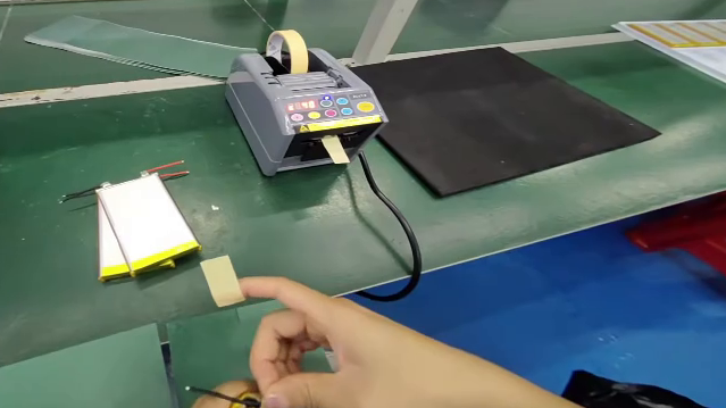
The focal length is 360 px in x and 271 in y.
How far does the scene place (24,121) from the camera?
1.123 feet

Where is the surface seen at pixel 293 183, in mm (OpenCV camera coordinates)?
(-82, -29, 439)

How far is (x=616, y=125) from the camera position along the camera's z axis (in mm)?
696

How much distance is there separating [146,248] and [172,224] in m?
0.037

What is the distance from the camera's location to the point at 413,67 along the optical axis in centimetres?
63.9

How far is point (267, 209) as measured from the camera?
40.7cm

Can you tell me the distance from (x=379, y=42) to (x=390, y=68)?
67 millimetres

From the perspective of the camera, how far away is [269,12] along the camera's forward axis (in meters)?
0.803

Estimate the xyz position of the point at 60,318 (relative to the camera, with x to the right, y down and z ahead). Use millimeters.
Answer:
(-250, 134, 278)

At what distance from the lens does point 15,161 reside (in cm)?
32.0

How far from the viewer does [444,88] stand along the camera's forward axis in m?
0.631

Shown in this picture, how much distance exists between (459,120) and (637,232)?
166.2 cm

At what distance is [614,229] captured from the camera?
191.9 cm

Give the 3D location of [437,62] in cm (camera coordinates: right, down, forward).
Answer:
(13.8, -33.5, 66.0)

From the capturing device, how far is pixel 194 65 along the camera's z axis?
20.01 inches

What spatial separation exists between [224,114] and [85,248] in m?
0.280
